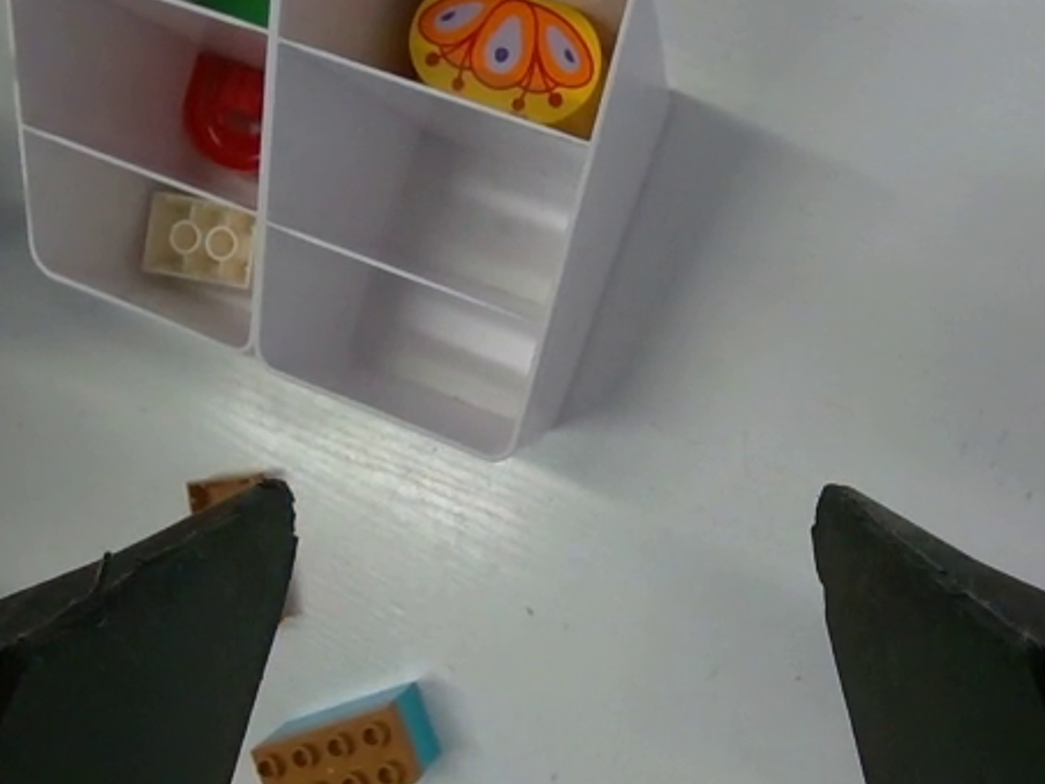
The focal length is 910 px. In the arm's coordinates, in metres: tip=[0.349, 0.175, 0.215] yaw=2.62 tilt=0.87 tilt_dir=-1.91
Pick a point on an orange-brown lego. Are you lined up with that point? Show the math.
Orange-brown lego: pixel (357, 759)
Spot straight below the gripper: (685, 425)
Gap right in the picture ≈ -0.123 m
Gap up in the picture ≈ -0.131 m
Picture right, in the arm's axes = (cos(yaw), sin(yaw)) = (cos(2.62), sin(2.62)) = (-0.867, 0.498)
Picture up, in the arm's axes = (-sin(yaw), cos(yaw)) = (-0.498, -0.867)
Move = gap right × picture right + gap up × picture up = -0.123 × (-0.867, 0.498) + (-0.131) × (-0.498, -0.867) = (0.172, 0.052) m
New position = tip + move = (0.349, 0.175) + (0.172, 0.052) = (0.521, 0.227) m
Distance to move = √(0.172² + 0.052²) = 0.180 m
Lined up (within 0.02 m)? 0.180 ≥ 0.02, so no
